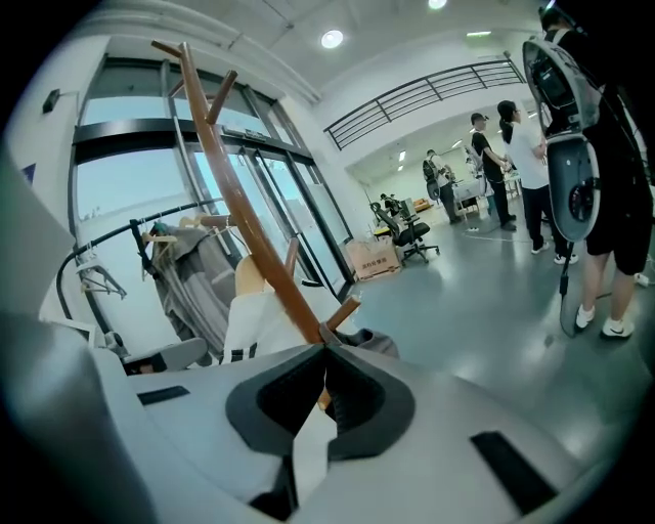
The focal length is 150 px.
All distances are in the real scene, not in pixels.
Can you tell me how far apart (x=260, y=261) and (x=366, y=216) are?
11.710 ft

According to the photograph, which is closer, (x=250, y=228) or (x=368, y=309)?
(x=250, y=228)

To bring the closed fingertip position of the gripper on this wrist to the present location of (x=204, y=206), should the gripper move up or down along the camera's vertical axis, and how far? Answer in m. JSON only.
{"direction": "up", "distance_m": 0.511}

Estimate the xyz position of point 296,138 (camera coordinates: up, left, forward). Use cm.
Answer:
(273.1, 68.2, 274.8)

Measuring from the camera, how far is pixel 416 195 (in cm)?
370.2

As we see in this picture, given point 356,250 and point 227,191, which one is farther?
point 356,250

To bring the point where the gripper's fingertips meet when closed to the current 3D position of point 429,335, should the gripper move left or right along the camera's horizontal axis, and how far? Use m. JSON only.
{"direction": "right", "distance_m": 0.857}

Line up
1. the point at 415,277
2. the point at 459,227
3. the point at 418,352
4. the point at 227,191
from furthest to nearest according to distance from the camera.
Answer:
1. the point at 459,227
2. the point at 415,277
3. the point at 418,352
4. the point at 227,191

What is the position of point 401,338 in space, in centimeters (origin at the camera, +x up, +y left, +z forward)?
(-64.7, -65.3, 122.0)

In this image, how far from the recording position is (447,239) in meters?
2.448

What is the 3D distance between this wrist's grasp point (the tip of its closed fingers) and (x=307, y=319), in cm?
12.5

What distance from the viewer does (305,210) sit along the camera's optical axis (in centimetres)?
219.0

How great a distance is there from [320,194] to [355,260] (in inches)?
56.11

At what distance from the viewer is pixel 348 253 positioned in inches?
99.50

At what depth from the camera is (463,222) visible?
2.758 meters

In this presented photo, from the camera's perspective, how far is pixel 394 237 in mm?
2401

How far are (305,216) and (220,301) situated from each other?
179.1 cm

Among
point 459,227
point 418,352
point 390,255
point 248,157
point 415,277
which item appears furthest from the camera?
point 459,227

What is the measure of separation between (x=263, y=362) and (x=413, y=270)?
245.1cm

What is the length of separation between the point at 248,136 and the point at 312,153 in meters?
1.835

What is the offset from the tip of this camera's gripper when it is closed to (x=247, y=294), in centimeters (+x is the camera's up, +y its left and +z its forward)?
(1.8, 9.0, 6.5)

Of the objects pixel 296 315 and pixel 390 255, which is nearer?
pixel 296 315

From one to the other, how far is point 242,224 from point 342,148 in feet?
14.397

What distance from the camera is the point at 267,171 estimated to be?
165.1 cm

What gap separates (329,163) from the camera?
9.612 ft

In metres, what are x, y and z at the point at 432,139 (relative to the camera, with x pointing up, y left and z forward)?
(3.070, -2.548, 2.716)

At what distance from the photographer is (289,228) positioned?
1.727 m
